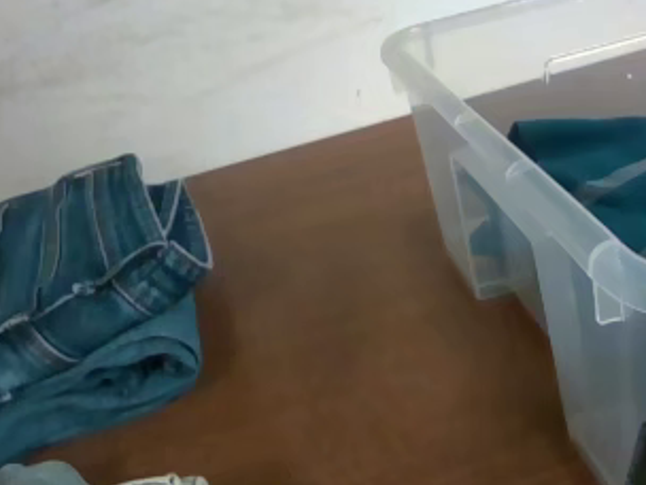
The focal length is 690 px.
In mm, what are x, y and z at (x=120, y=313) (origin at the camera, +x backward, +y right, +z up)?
(-364, -108, -38)

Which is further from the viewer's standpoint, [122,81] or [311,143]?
[311,143]

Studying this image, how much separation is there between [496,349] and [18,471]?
23.4 cm

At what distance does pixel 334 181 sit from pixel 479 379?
0.251m

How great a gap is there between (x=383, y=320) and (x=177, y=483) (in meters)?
0.173

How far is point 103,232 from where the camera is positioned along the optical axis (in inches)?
17.16

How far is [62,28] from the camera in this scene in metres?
0.544

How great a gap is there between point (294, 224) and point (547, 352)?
0.220m

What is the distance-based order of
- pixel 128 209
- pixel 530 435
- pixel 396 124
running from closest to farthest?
pixel 530 435, pixel 128 209, pixel 396 124

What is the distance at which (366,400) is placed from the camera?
34.6 centimetres

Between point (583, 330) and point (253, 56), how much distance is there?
0.422 metres

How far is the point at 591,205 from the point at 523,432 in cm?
11.1

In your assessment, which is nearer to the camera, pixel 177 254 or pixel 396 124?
pixel 177 254

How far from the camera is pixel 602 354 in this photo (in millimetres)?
233

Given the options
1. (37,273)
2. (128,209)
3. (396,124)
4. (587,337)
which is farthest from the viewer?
(396,124)

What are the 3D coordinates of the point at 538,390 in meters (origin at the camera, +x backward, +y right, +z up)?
(-0.328, 0.101, -0.069)

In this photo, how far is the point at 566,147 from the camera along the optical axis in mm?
374

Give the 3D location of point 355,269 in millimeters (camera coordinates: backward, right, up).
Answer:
(-445, 21, -17)

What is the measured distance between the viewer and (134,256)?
0.385m

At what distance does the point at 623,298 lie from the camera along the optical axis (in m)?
0.181

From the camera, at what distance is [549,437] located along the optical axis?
12.01 inches

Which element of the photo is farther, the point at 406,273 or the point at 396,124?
the point at 396,124

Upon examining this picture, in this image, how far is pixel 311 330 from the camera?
0.401 m
